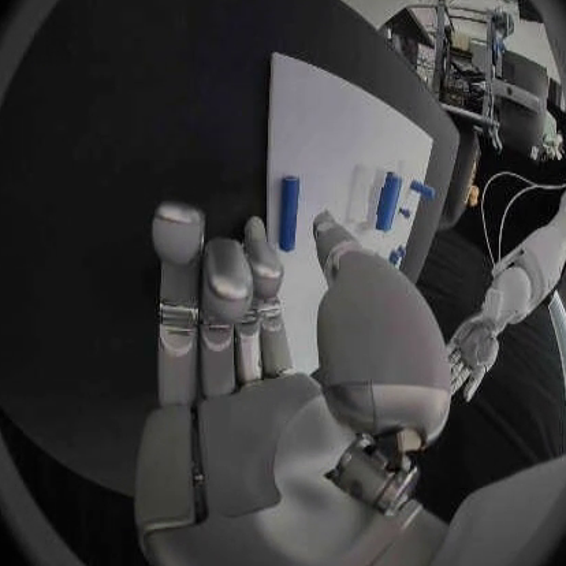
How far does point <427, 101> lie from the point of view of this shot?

roughly 19.5 cm

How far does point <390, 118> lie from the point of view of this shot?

roughly 16.8 cm

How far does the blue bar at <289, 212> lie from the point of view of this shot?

roughly 14.1 cm

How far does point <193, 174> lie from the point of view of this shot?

roughly 10.8 cm

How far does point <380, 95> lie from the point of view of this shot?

roughly 14.6 cm

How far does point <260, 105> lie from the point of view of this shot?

roughly 10.6 cm

